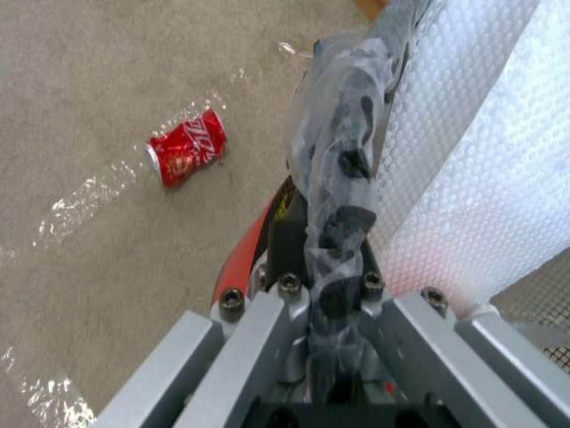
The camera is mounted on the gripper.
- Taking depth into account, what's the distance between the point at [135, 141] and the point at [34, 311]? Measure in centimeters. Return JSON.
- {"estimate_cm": 23.2}
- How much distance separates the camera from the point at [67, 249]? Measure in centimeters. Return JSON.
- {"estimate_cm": 41.4}
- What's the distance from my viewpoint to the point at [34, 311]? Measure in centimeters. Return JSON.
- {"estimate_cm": 38.3}
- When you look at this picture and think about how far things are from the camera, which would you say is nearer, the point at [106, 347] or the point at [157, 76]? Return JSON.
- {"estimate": "point at [106, 347]"}
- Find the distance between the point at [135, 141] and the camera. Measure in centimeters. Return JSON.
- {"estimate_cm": 49.0}
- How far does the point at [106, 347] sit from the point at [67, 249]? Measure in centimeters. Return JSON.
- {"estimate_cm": 12.2}
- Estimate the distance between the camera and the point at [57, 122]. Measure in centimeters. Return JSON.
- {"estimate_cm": 46.4}
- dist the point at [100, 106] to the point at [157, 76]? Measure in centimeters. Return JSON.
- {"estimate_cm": 10.6}
